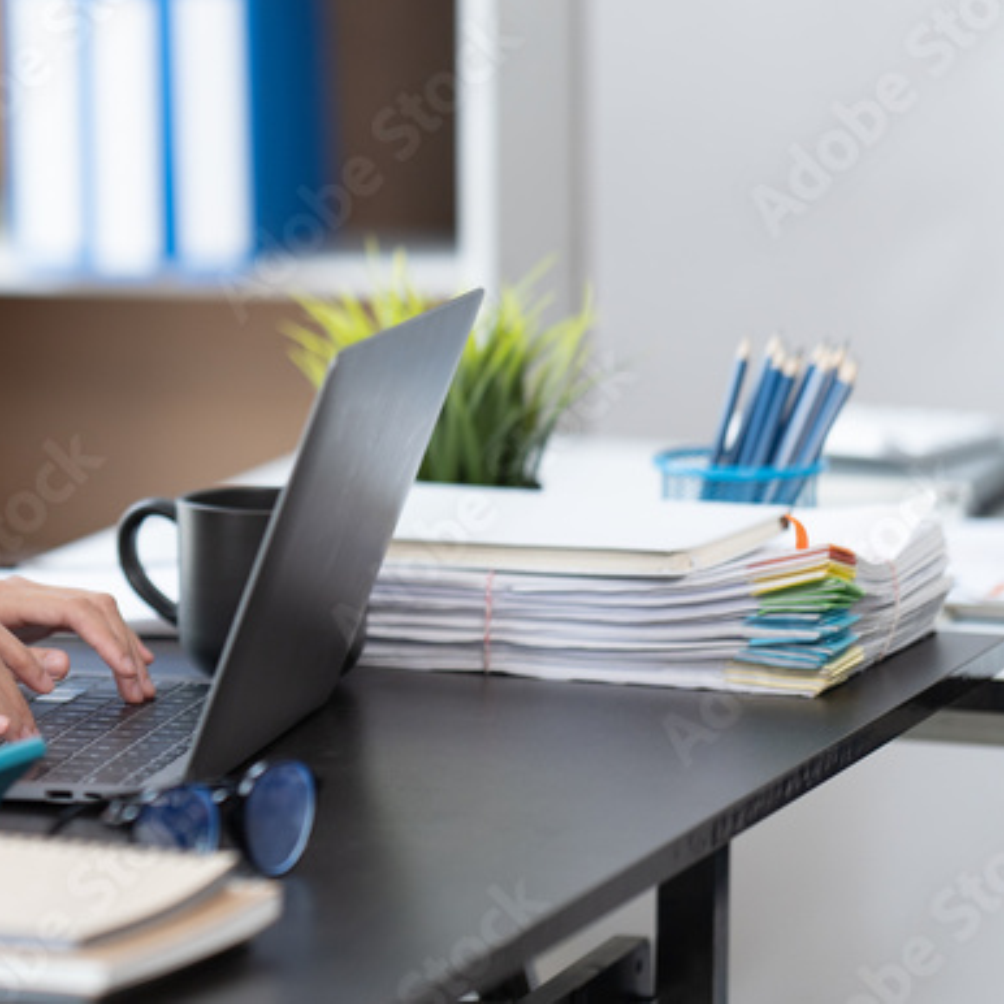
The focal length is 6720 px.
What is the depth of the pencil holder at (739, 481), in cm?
356.5
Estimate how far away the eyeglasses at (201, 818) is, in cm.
267.4
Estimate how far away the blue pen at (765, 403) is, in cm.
357.9
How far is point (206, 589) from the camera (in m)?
3.38
